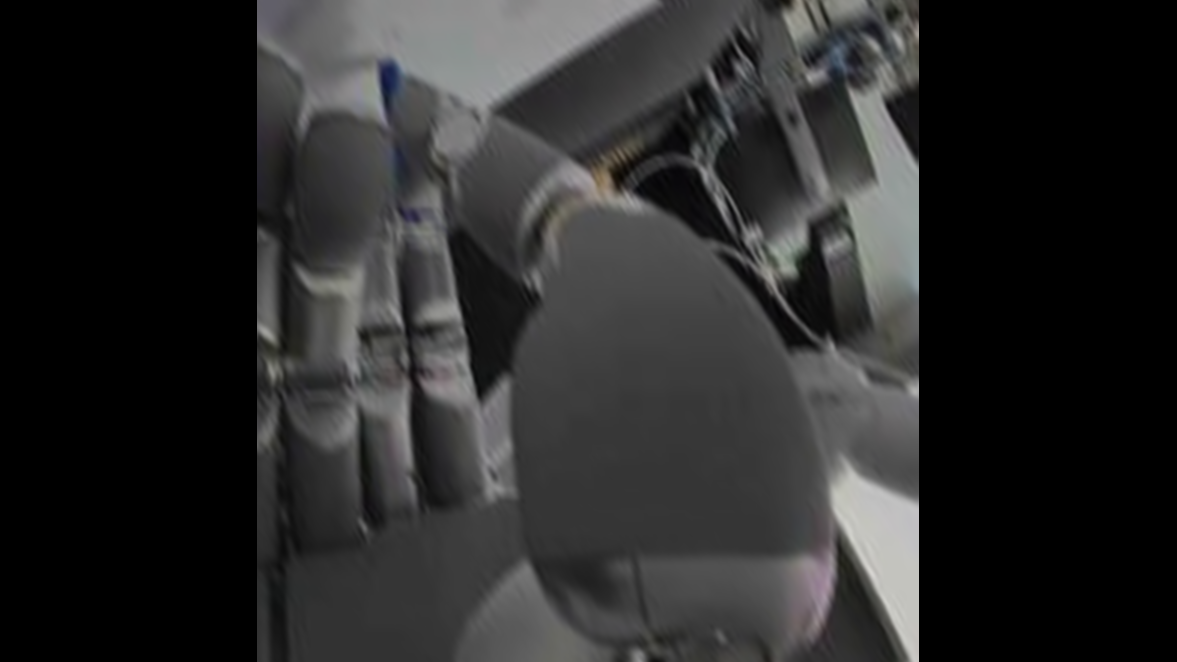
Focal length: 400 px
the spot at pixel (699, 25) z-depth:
31.3 centimeters
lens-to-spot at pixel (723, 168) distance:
125.3 centimeters
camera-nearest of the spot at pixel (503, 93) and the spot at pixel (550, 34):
The spot at pixel (550, 34)
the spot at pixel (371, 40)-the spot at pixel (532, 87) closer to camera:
The spot at pixel (371, 40)
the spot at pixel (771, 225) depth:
126.6 centimeters
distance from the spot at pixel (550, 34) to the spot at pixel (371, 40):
10.5 centimeters
